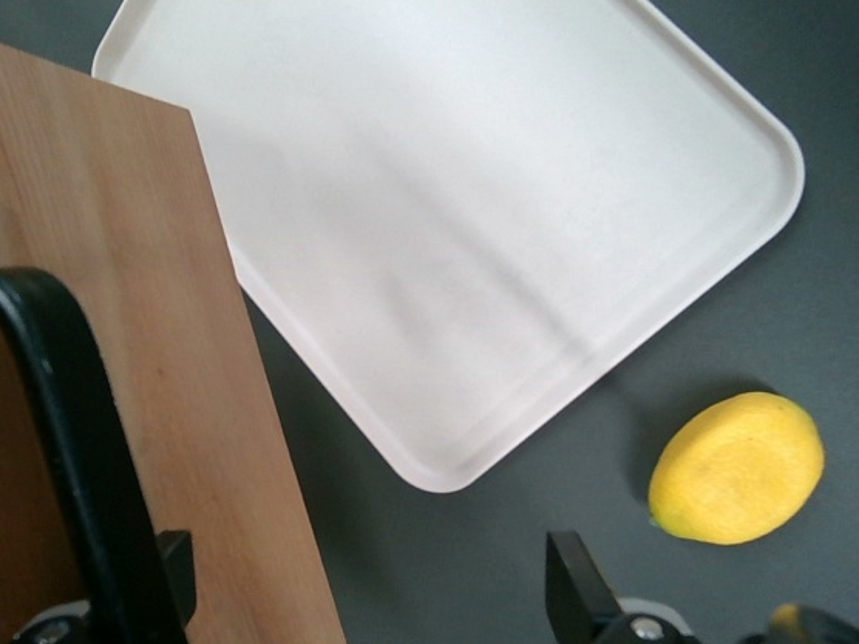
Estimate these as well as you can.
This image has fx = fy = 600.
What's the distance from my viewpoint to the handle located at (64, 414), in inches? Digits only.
4.0
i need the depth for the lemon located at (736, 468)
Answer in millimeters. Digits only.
271
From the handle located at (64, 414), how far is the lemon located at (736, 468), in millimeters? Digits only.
274
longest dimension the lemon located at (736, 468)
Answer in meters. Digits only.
0.084
